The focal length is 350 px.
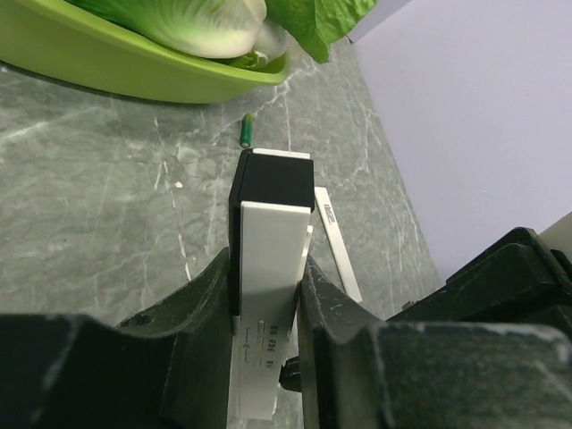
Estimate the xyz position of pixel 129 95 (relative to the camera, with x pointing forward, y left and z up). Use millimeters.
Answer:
(264, 118, 93)

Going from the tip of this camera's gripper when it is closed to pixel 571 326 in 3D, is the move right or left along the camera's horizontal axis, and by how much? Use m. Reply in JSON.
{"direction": "right", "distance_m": 0.104}

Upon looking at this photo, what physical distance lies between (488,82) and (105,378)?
829mm

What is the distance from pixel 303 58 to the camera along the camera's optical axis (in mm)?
583

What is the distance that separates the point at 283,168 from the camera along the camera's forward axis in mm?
99

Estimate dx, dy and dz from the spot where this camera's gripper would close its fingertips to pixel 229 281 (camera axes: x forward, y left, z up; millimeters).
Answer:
(-34, 12, -3)

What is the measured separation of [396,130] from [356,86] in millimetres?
144

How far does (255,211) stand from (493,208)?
0.724m

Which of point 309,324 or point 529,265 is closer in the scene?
point 309,324

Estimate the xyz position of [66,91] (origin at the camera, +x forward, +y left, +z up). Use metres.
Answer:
(0.236, 0.149, 0.086)

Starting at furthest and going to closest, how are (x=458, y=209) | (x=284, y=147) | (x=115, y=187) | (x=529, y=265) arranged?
1. (x=458, y=209)
2. (x=284, y=147)
3. (x=115, y=187)
4. (x=529, y=265)

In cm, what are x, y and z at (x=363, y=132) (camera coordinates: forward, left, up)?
(67.5, -15.2, 16.2)

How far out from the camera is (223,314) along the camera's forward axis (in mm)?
106

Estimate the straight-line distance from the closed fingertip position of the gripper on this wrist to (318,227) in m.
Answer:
0.276

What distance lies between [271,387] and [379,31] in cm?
89.7

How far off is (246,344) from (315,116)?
1.476 ft

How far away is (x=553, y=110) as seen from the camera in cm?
62.5

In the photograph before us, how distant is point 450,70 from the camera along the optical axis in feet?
2.423

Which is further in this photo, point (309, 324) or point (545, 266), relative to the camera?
point (545, 266)

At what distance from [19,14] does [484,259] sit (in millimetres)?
244

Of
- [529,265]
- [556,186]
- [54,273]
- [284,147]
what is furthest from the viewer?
[556,186]

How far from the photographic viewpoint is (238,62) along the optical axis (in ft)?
0.902

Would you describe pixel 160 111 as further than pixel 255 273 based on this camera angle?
Yes

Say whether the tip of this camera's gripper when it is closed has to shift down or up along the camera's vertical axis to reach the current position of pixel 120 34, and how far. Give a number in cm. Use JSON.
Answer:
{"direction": "up", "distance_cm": 11.4}

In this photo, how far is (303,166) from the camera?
101 mm

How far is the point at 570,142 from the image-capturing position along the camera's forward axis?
60.9 cm

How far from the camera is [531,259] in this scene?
0.138 m
